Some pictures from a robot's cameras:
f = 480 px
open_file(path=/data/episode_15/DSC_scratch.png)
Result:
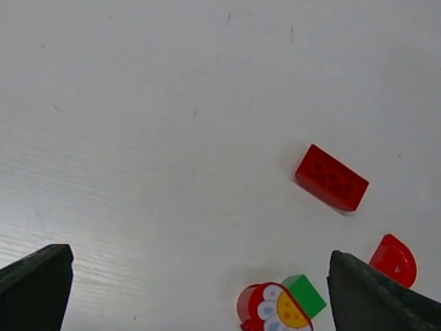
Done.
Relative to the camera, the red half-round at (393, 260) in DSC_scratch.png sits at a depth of 17 inches.
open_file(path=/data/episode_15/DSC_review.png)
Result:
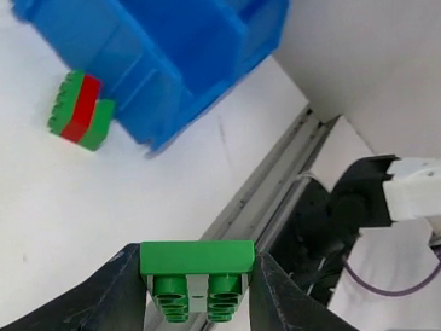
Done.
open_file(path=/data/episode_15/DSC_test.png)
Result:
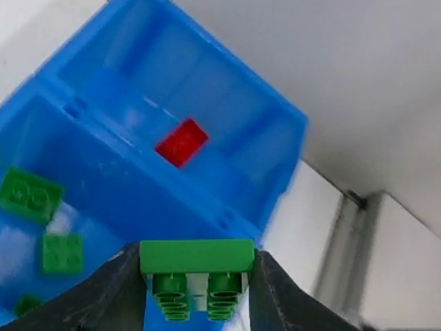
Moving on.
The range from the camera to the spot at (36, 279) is 15 inches.
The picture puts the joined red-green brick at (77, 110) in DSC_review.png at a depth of 18 inches.
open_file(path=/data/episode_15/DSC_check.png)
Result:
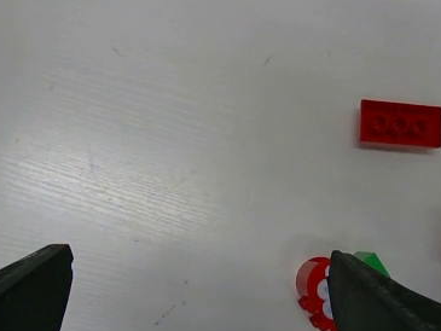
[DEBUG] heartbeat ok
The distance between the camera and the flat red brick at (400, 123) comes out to 14 inches.
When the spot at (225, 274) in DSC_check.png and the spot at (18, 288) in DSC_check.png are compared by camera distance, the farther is the spot at (225, 274) in DSC_check.png.
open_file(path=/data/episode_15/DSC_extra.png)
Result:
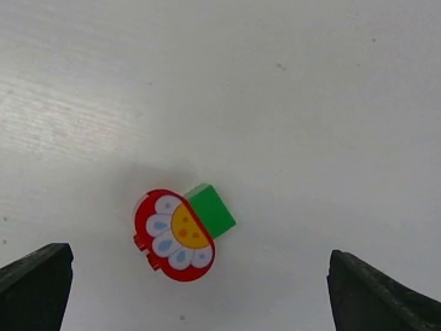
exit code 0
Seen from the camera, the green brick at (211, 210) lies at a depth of 12 inches.
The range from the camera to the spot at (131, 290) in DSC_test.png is 5 inches.
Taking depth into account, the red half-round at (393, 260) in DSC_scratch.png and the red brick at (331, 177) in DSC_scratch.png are 4 inches apart.
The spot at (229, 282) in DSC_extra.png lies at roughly 13 inches from the camera.
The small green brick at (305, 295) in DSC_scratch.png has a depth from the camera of 15 inches.
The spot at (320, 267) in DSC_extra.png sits 14 inches from the camera.
